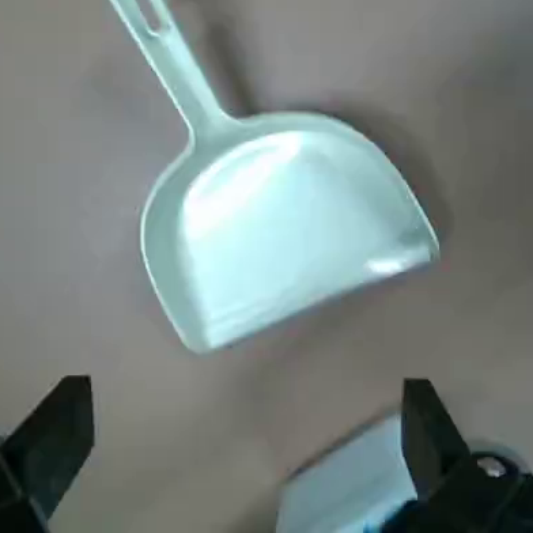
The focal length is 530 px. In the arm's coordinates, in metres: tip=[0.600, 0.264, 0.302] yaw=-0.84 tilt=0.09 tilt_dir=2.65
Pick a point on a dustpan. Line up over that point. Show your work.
Dustpan: pixel (276, 220)
Going straight down, the gripper lands at: (304, 217)
Gap right in the picture ~ -0.024 m
Gap up in the picture ~ -0.003 m
Picture right, in the arm's axes = (cos(yaw), sin(yaw)) = (cos(-0.84), sin(-0.84)) = (0.667, -0.745)
Picture up, in the arm's axes = (-sin(yaw), cos(yaw)) = (0.745, 0.667)
Move = gap right * picture right + gap up * picture up = -0.024 * (0.667, -0.745) + (-0.003) * (0.745, 0.667) = (-0.018, 0.016) m
Target = tip + move = (0.600, 0.264) + (-0.018, 0.016) = (0.582, 0.280) m
Length of the move = sqrt((-0.018)**2 + 0.016**2) = 0.024 m
Lined up already (within 0.02 m)? 0.024 >= 0.02, so no
